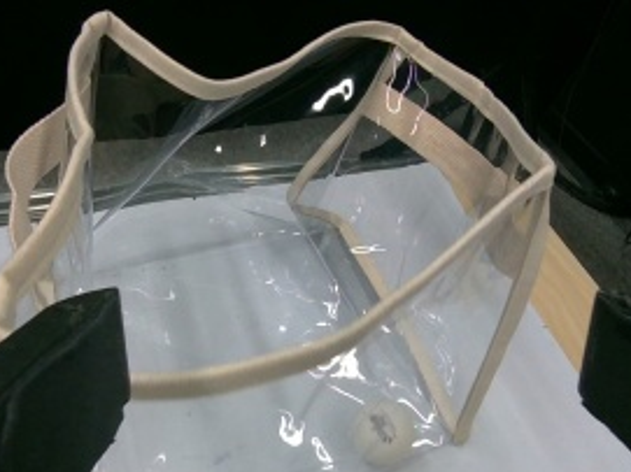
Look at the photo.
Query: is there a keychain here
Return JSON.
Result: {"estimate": false}
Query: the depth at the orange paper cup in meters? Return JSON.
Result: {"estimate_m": null}
